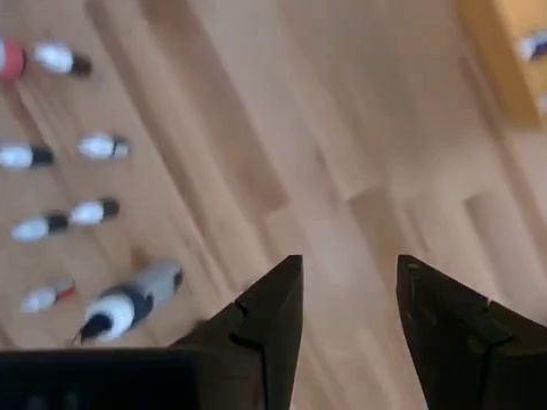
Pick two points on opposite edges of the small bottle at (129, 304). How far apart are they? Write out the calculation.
Real size ≈ 3.1 cm
Endpoints: (115, 286), (141, 320)
Apparent size = √((141 − 115)² + (320 − 286)²) = 43 px
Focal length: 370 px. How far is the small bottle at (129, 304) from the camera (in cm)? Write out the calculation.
Distance = focal length × real size / apparent size = 370 × 3.1 / 43 = 26.7 cm
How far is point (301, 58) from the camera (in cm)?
30.8
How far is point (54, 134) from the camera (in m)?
0.323
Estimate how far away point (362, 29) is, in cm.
30.3
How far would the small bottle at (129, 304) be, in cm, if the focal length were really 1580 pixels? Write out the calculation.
Distance = focal length × real size / apparent size = 1580 × 3.1 / 43 = 113.9 cm
